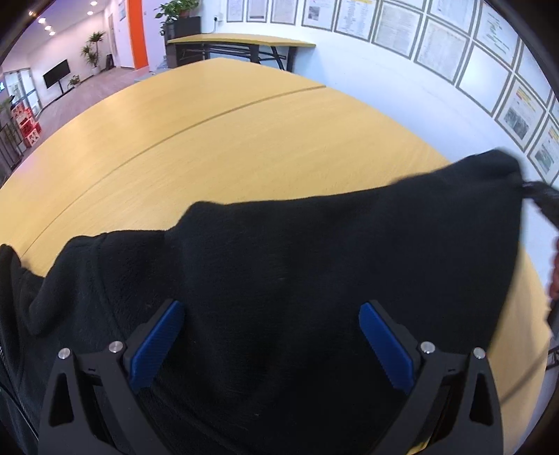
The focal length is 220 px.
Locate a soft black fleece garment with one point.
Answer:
(280, 266)

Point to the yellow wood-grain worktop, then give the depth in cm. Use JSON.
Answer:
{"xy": [196, 140], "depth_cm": 20.4}

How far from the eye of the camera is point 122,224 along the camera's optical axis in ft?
0.500

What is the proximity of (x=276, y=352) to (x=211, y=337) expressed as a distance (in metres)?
0.037

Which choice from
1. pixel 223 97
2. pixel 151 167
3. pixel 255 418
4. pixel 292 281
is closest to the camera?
pixel 255 418

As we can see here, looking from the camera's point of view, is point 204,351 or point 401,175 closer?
point 204,351

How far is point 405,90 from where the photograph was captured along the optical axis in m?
0.704

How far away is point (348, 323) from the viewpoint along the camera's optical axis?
11.6cm

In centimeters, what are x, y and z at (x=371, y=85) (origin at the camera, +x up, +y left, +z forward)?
(80.2, -51.6, 82.0)

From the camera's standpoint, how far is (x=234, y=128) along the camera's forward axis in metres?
0.220

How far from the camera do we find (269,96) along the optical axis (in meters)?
0.280

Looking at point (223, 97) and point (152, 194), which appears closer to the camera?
point (152, 194)

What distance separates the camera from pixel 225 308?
0.110 metres

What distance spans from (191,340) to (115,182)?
0.176m

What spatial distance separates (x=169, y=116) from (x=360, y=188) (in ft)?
0.844

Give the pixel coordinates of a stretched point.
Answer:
[503,165]

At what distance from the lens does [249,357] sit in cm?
10.2

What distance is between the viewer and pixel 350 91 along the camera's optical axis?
3.035ft

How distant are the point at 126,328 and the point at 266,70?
52.1 cm

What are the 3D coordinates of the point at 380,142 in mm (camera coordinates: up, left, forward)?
(134, -148, 247)
